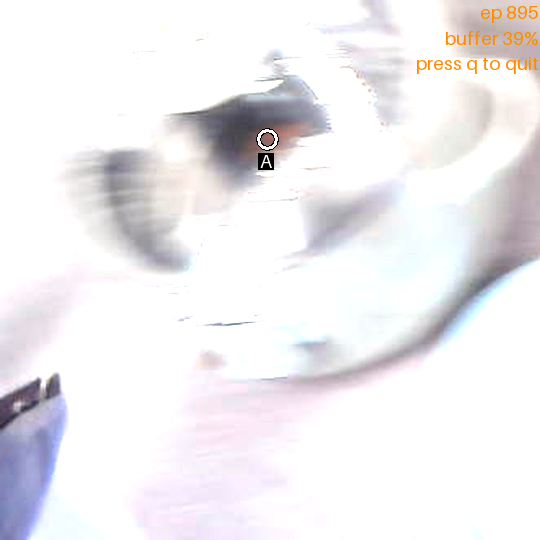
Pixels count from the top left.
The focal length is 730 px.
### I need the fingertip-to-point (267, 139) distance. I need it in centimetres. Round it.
38 cm away.

